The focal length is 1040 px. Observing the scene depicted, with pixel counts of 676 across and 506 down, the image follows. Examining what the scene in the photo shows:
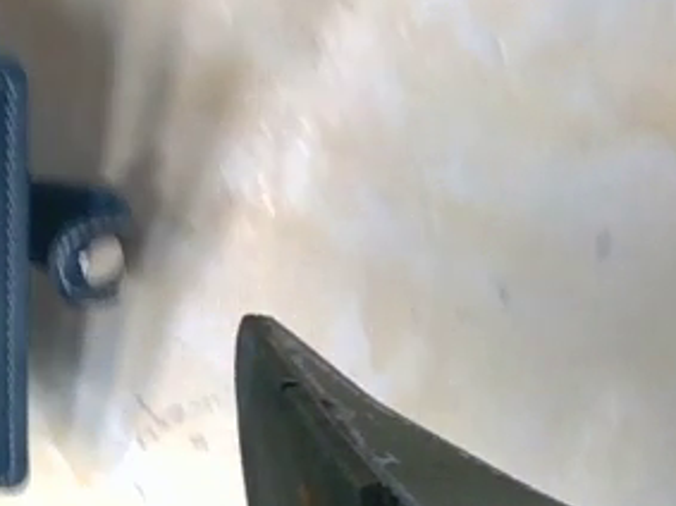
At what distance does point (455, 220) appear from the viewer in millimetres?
190

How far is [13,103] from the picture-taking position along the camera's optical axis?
185 mm

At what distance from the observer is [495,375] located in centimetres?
19.1

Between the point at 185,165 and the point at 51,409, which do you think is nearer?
the point at 185,165

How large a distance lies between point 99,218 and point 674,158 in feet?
0.356

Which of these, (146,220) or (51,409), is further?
(51,409)

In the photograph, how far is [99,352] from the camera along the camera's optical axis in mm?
239

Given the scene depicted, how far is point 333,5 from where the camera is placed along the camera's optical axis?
0.193 meters

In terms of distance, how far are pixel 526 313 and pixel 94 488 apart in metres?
0.118

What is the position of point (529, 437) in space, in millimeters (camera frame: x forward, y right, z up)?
(190, 31, -31)

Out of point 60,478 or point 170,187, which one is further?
point 60,478

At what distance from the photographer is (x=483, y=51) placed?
0.594ft

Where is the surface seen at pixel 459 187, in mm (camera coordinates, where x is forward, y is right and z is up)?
(188, 20, 12)

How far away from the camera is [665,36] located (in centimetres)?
16.7

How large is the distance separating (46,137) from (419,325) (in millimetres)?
99

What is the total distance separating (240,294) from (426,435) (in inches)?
4.54

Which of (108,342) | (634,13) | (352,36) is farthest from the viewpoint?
(108,342)

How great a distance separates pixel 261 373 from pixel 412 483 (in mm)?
41

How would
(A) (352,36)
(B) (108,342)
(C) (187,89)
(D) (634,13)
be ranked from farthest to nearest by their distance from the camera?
(B) (108,342) → (C) (187,89) → (A) (352,36) → (D) (634,13)

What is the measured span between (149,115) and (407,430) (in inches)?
5.18

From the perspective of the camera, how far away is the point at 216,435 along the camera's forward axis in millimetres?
226

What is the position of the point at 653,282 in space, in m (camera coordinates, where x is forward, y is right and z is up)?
(0.176, 0.047, -0.004)

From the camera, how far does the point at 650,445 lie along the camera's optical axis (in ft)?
0.592
